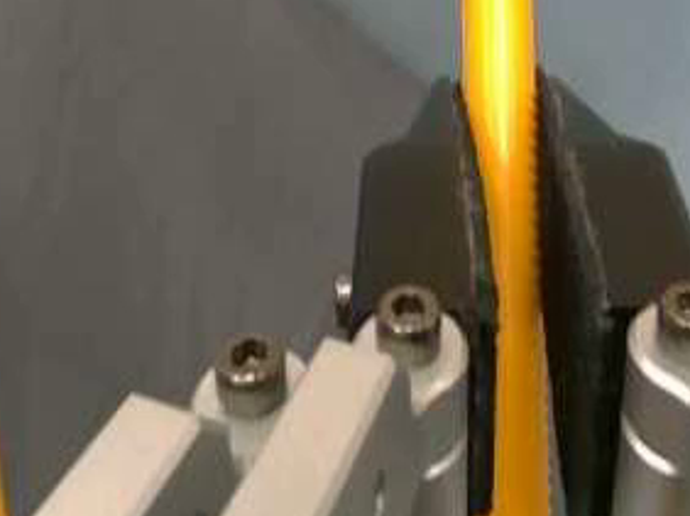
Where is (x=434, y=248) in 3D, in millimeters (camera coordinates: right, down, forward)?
(11, -1, 98)

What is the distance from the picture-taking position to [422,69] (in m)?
0.537

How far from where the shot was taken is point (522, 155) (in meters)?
0.120

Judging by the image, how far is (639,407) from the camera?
85mm

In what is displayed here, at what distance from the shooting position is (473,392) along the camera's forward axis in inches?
3.68

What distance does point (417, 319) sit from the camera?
0.285 ft

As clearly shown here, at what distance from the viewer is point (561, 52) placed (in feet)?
1.571

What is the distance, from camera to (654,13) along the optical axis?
1.431 feet

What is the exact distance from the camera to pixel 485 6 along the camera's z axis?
4.82 inches

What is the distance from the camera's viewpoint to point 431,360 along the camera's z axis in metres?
0.086
